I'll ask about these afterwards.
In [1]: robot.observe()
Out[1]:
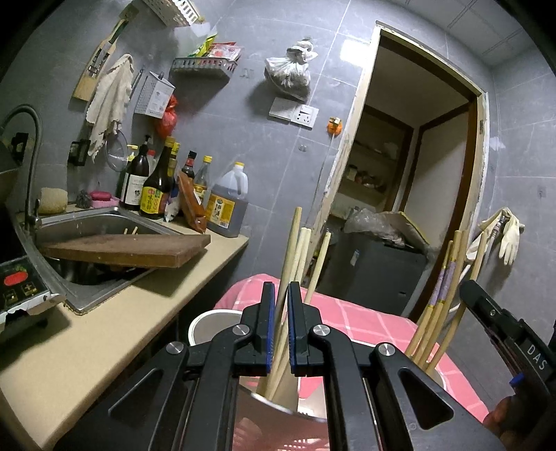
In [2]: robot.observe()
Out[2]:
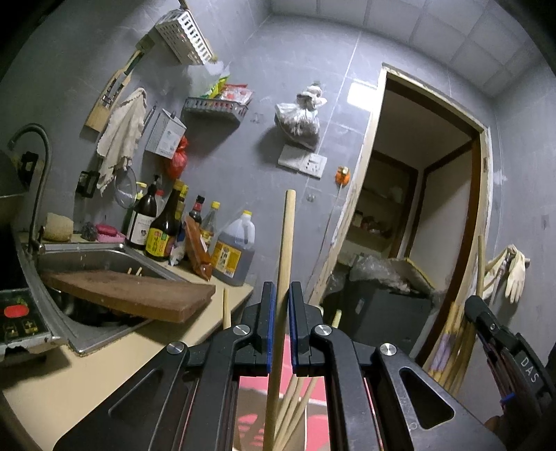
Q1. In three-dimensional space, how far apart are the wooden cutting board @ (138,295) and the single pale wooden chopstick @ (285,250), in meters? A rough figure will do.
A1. 0.30m

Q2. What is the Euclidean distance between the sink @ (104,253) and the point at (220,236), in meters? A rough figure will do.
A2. 0.41m

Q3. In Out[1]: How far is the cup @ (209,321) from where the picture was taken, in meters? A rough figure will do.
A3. 0.12m

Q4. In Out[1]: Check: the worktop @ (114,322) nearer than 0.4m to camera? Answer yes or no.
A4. yes

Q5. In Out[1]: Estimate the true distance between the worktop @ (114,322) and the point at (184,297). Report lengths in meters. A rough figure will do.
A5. 0.13m

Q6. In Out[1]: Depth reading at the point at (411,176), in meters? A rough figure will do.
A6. 1.71m

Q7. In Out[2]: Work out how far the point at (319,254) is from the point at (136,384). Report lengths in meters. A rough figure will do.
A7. 0.75m

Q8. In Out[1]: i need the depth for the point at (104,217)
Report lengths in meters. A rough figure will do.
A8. 0.50m

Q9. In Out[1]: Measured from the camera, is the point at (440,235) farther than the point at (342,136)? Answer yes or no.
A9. yes

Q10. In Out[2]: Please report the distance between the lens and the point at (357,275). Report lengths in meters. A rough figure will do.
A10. 1.32m

